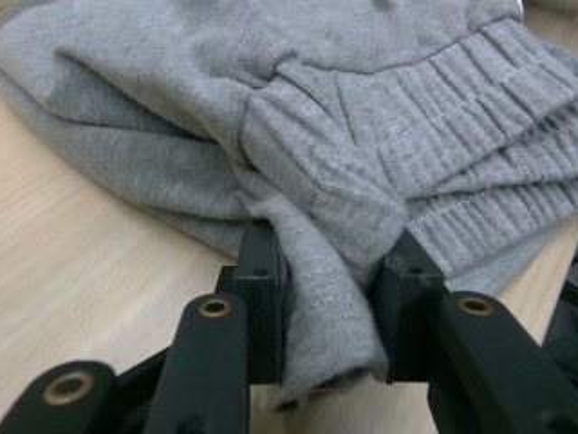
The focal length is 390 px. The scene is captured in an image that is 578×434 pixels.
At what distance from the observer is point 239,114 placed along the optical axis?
96 mm

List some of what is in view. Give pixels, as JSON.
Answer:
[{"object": "grey garment", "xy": [358, 109]}]

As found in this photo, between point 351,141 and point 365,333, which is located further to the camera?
point 351,141

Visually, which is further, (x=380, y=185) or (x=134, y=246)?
(x=134, y=246)

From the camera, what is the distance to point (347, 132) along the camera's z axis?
0.102 metres

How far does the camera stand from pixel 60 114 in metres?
0.108

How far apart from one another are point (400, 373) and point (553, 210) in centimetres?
8.2

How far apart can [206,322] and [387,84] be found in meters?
0.094

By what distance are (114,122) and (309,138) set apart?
0.056 meters

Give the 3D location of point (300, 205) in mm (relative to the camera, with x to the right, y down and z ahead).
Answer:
(3, -3, 91)

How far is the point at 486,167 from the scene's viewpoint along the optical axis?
11.6cm

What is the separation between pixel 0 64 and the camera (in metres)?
0.123

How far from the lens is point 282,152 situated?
0.093 m

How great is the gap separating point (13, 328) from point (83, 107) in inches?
2.39

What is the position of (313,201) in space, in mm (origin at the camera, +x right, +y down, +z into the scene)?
(6, -3, 89)

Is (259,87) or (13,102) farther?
(13,102)

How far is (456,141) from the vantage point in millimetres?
114

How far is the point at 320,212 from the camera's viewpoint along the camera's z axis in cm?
8.9
